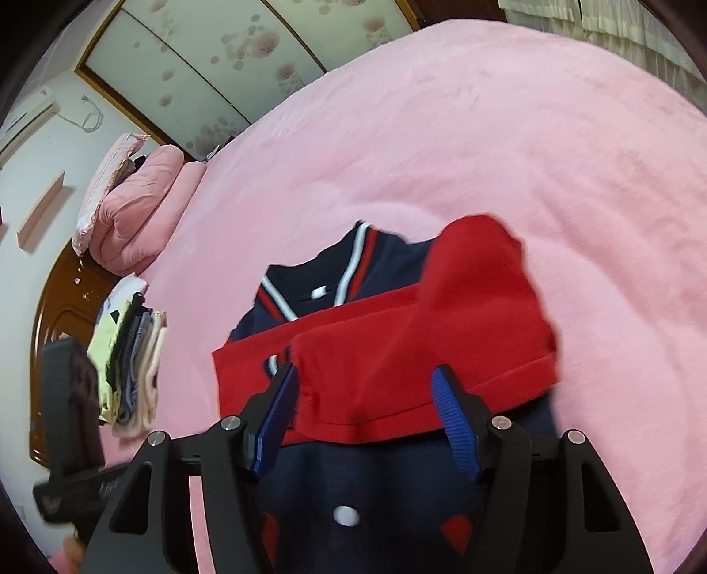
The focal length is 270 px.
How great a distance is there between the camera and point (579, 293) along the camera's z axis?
0.546ft

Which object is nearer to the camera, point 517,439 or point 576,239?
point 517,439

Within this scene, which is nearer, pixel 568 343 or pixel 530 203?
pixel 568 343

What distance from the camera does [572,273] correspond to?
0.176m

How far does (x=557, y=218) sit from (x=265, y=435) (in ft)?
0.906

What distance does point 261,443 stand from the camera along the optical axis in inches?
2.74

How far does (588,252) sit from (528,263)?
6.1 cm

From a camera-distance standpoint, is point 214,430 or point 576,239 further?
point 576,239

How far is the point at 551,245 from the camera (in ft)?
0.640

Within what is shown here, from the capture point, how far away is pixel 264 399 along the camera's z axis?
0.089m

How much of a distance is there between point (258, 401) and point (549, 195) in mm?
296

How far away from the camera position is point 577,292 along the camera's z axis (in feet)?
0.551

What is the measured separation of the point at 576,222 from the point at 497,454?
234mm

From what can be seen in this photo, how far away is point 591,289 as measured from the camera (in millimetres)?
161

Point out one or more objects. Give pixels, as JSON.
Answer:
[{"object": "wooden headboard", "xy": [57, 309]}, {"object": "pink quilt", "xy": [137, 212]}]

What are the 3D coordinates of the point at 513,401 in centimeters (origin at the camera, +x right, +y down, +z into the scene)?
(8.9, 5.9, 13.7)

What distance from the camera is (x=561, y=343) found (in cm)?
16.1

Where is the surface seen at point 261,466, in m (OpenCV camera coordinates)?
(-0.029, 0.048, 0.065)
